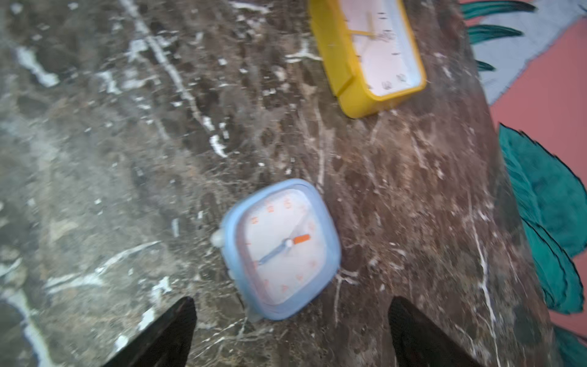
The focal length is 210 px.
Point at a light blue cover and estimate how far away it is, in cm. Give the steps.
Location: (274, 312)
Opposite edges: (254, 193), (309, 301)
Size in the image = √((309 − 254)² + (301 − 193)²) = 121 px
Actual size ≈ 9.2 cm
Depth = focal length × actual size / size in the image = 210 × 9.2 / 121 = 16.0 cm
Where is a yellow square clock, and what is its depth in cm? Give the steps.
Location: (367, 49)
Opposite edges: (323, 62), (412, 34)
Size in the image = √((412 − 323)² + (62 − 34)²) = 93 px
Actual size ≈ 11.4 cm
Depth = focal length × actual size / size in the image = 210 × 11.4 / 93 = 25.7 cm
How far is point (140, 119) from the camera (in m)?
0.173
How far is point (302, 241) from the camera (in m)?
0.176
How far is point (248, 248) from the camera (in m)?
0.159
